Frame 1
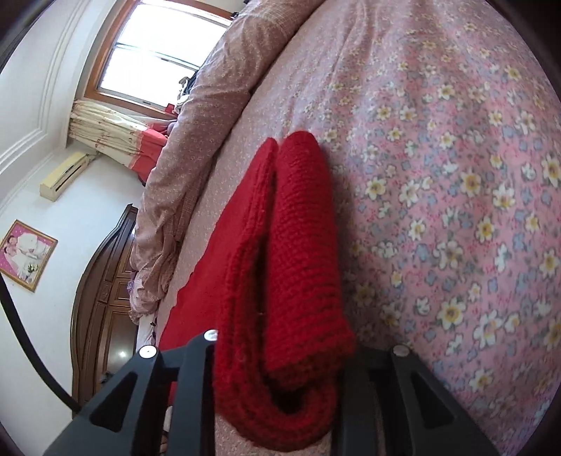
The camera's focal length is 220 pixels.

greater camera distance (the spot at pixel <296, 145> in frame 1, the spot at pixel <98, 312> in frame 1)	spot at pixel <98, 312> in frame 1
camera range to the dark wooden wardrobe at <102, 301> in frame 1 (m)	1.216
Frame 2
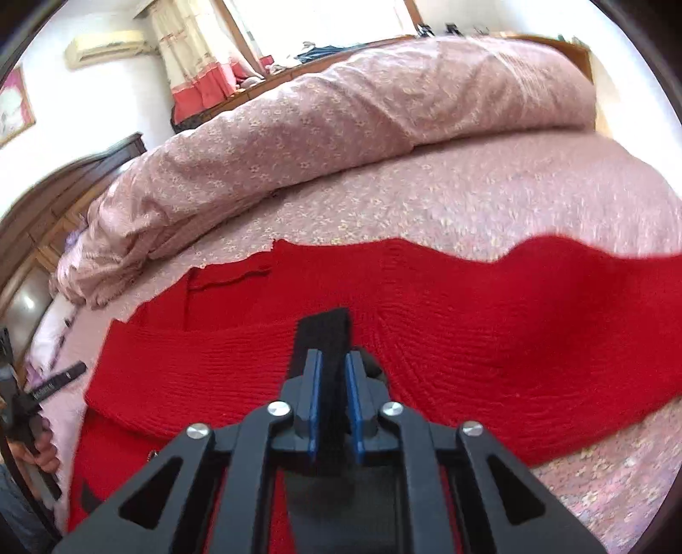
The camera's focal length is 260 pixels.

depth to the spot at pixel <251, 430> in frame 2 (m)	0.064
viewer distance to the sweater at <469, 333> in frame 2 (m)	0.118
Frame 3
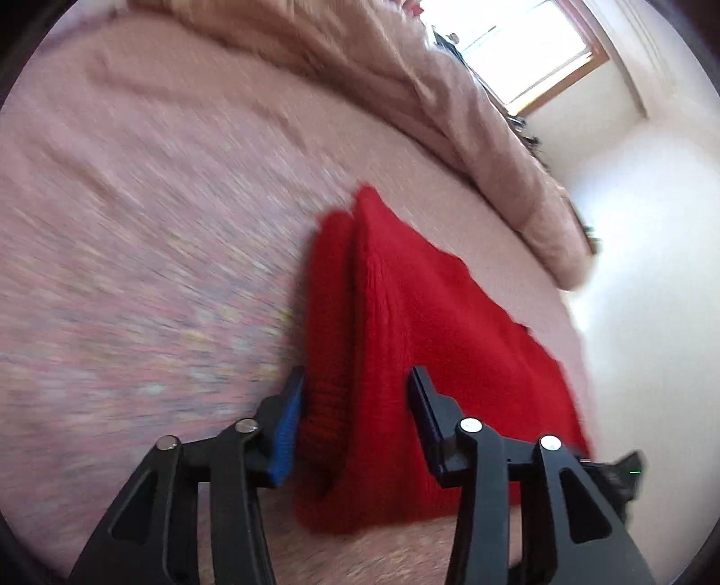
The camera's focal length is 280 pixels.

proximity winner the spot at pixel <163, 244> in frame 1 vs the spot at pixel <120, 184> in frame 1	spot at pixel <163, 244> in frame 1
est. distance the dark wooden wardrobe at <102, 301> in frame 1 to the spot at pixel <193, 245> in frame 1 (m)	1.383
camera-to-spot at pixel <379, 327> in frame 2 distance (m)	0.149
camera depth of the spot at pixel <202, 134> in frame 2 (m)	0.307
